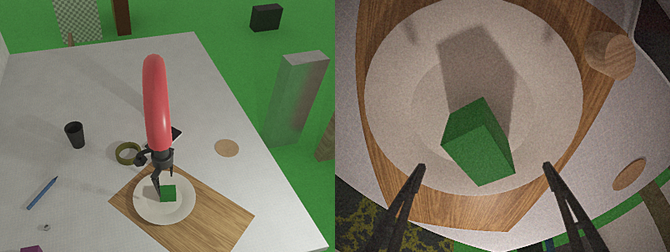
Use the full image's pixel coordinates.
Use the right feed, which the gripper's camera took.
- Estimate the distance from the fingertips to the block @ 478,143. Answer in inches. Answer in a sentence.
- The separation between the fingertips and the block @ 478,143 measures 0.6 in.
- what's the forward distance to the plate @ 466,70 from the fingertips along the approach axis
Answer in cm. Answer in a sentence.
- The forward offset of the plate @ 466,70 from the gripper's fingertips along the approach axis is 5.4 cm.
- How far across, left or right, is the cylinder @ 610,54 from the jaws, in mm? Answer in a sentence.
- The side-to-side move that centers the gripper on the cylinder @ 610,54 is 97 mm right.
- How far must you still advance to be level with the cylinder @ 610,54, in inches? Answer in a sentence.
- To be level with the cylinder @ 610,54, the gripper must still advance 1.1 in.
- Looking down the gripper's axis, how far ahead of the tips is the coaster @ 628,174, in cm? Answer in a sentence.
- Measured along the approach axis, the fingertips are short of the coaster @ 628,174 by 6.9 cm.
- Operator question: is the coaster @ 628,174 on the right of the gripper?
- yes
